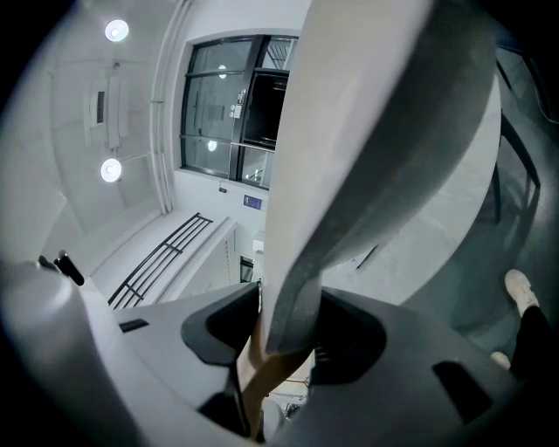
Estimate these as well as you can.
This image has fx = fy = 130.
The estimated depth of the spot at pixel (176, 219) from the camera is 10.7 ft.
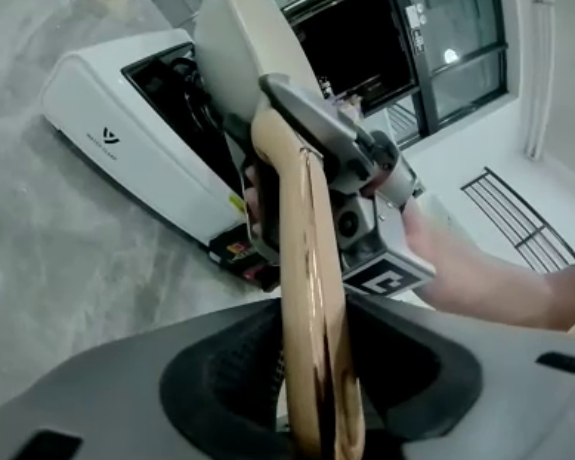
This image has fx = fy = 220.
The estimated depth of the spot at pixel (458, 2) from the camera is 5.1 ft.
